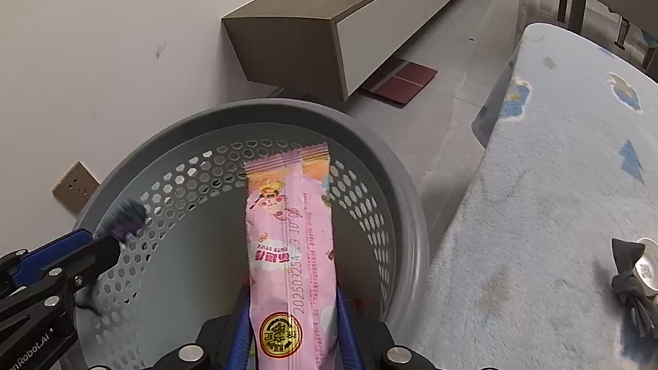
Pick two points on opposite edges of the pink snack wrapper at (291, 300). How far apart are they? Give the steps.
Real size ~ 3.0 cm
Edge pixels: (250, 304), (335, 297)
Apparent size = sqrt((335 - 250)**2 + (304 - 297)**2) = 85 px
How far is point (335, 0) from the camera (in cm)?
54.7
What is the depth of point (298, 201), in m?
0.128
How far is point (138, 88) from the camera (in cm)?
56.7
